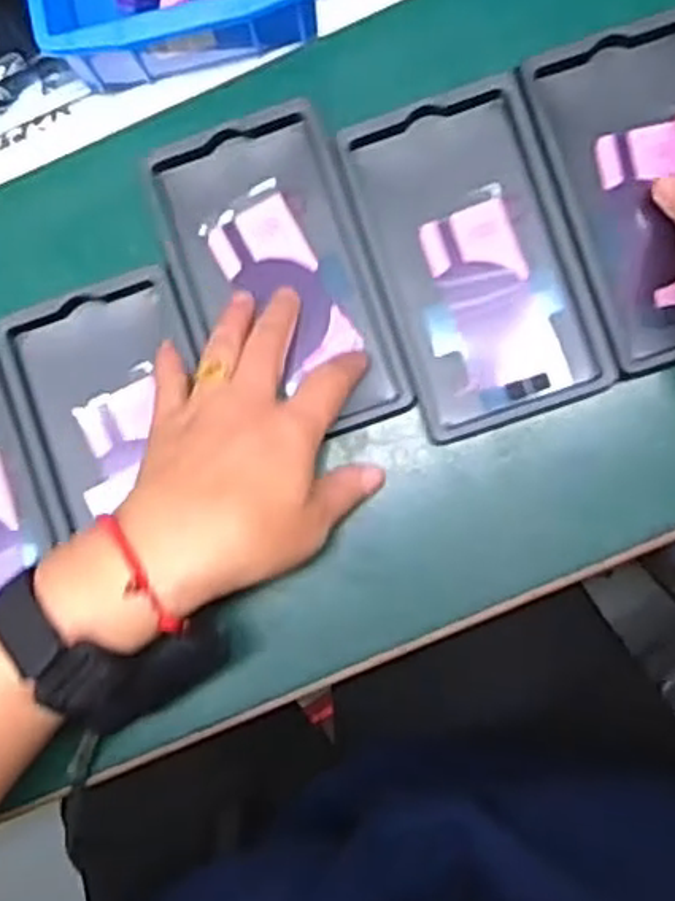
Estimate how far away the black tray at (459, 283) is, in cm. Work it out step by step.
Opposite edges: (421, 102), (528, 416)
True size: about 16.3 cm
Size in pixels = sqrt((528 - 421)^2 + (416 - 102)^2) = 332 px
Focal length: about 980 px
Distance = focal length * true size / size in pixels = 980 * 16.3 / 332 = 48.1 cm
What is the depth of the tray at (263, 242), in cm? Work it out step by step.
Opposite edges: (236, 121), (340, 432)
True size: about 16.1 cm
Size in pixels = sqrt((340 - 236)^2 + (432 - 121)^2) = 328 px
Distance = focal length * true size / size in pixels = 980 * 16.1 / 328 = 48.1 cm
